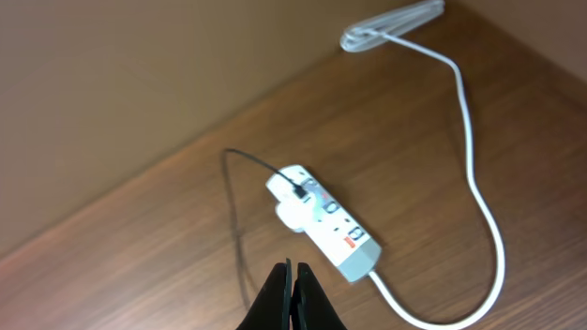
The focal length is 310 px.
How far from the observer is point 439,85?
0.539 metres

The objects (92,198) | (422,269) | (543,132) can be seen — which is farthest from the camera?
(92,198)

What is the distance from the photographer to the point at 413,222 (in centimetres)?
44.7

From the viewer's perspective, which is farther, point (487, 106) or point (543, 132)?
point (487, 106)

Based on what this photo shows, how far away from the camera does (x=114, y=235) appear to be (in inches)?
22.48

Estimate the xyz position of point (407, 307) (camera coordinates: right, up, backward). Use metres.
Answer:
(0.151, -0.189, -0.402)

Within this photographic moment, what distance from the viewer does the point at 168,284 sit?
19.73 inches

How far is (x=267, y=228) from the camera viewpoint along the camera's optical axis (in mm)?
501

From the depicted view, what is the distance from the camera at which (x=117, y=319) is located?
0.496 m

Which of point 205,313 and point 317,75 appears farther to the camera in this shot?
point 317,75

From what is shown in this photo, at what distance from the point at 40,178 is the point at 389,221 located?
1.942 ft

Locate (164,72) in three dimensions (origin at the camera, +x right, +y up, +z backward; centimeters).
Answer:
(-20.7, 14.8, -48.5)

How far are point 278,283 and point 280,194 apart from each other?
1.382 ft

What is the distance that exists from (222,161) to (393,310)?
15.00 inches

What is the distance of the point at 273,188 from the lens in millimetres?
505

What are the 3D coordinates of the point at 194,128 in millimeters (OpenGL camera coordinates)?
(-197, 72, -604)

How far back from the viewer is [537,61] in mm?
506

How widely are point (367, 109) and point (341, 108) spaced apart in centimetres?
4.7

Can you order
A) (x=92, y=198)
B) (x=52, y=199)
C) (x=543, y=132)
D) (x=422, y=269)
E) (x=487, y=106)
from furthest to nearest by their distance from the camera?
(x=92, y=198) > (x=52, y=199) > (x=487, y=106) > (x=543, y=132) > (x=422, y=269)

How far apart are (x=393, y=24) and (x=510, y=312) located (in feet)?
1.710

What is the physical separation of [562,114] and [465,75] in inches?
6.01

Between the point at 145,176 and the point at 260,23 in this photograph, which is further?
the point at 145,176

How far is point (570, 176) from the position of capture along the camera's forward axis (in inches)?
16.59
